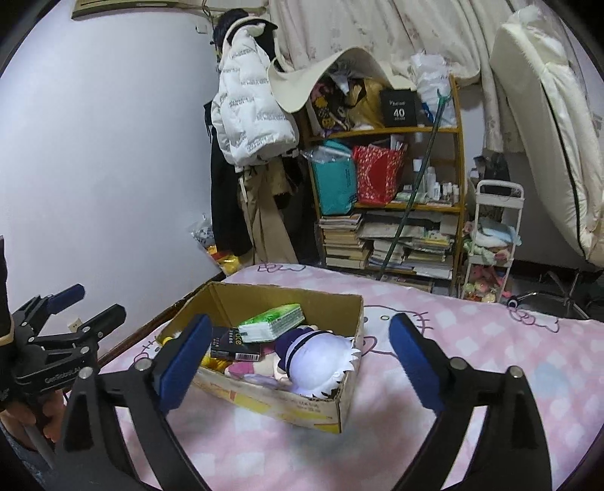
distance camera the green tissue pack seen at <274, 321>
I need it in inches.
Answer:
10.2 in
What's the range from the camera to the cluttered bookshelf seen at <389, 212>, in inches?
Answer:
39.1 in
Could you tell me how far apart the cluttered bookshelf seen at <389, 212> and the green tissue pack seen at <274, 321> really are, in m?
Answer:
0.891 m
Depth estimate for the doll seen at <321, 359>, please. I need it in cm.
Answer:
19.3 cm
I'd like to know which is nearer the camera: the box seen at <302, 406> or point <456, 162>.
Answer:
the box seen at <302, 406>
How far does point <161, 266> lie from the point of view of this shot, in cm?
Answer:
107.9 cm
